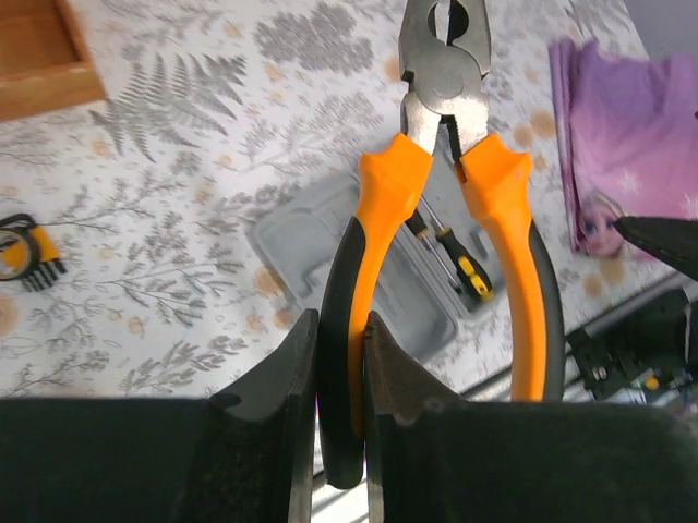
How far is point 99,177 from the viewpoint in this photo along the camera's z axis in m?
0.368

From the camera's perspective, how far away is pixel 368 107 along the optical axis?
0.461 meters

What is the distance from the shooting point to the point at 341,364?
119 mm

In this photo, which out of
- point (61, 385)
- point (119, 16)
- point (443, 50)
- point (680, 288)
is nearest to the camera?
point (443, 50)

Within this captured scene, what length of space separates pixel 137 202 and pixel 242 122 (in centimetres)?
12.5

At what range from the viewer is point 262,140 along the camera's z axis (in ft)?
1.374

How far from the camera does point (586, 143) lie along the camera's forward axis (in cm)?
52.9

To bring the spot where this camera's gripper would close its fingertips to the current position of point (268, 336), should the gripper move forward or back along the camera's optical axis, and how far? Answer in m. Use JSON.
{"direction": "forward", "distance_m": 0.240}

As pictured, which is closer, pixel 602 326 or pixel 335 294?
pixel 335 294

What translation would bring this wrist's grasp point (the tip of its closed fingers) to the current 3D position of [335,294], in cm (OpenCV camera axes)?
(-0.1, -1.1, -2.9)

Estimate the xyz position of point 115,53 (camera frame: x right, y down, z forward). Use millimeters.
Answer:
(-220, -199, 390)

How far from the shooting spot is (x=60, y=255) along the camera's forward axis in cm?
34.9

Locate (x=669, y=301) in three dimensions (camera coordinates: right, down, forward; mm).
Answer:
(402, 43, 530)

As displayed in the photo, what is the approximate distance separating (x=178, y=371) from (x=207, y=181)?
0.569 ft

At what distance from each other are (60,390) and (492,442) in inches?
15.62

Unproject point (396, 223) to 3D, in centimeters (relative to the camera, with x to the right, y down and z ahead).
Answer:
(1.3, -1.2, 12.0)

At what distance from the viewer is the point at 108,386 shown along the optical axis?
34.4 centimetres

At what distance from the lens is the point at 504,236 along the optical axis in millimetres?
120

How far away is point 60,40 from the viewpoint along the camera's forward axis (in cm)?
37.4

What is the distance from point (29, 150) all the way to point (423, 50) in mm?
379

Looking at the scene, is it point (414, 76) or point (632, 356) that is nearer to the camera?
point (414, 76)

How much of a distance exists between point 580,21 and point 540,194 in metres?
0.282

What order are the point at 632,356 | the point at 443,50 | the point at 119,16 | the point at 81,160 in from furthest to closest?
1. the point at 632,356
2. the point at 119,16
3. the point at 81,160
4. the point at 443,50

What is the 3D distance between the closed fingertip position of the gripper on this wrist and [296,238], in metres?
0.266

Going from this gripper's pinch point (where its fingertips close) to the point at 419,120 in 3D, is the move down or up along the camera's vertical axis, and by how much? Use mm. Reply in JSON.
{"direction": "up", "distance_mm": 60}

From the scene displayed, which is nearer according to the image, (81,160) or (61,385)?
(61,385)

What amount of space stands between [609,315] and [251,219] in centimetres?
43.3
